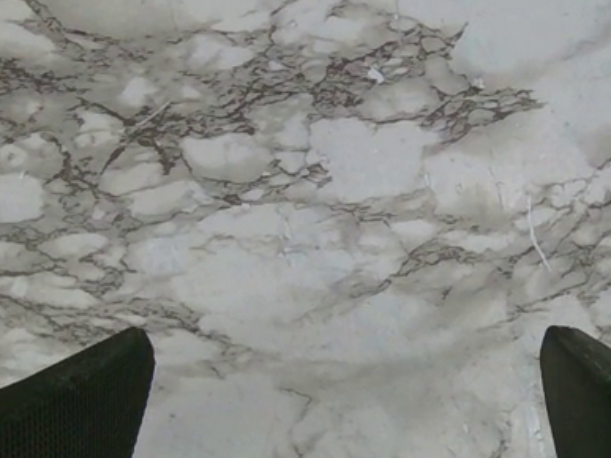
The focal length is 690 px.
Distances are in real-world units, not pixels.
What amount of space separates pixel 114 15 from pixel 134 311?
0.13 m

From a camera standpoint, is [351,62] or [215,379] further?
[351,62]

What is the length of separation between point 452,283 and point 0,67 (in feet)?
0.74

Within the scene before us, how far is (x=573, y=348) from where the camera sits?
0.12 m

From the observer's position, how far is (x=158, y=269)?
30.9cm

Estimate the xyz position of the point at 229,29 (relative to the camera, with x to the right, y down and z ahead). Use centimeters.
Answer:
(-3.4, -9.2, 32.7)

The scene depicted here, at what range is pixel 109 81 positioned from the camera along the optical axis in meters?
0.32

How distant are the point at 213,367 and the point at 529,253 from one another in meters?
0.17

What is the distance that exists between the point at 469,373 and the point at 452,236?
6.9 cm

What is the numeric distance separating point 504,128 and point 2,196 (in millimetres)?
237

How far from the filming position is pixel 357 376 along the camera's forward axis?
32.0 cm

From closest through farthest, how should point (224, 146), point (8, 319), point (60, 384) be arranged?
point (60, 384), point (8, 319), point (224, 146)

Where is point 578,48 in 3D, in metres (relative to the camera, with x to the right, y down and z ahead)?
(0.148, -0.098, 0.361)

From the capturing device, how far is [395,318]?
32.6 cm

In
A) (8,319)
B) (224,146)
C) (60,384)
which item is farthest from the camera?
(224,146)

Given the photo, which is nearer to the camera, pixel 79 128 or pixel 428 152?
pixel 79 128

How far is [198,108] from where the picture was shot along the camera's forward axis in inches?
12.61

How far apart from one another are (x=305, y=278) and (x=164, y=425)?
0.09 m

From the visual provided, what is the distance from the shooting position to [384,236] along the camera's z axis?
330 mm

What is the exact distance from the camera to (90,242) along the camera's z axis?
306mm

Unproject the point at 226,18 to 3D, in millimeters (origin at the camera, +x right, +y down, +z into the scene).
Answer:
(-36, -98, 327)

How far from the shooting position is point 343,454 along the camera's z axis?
31.5 centimetres

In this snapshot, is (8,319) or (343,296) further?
(343,296)
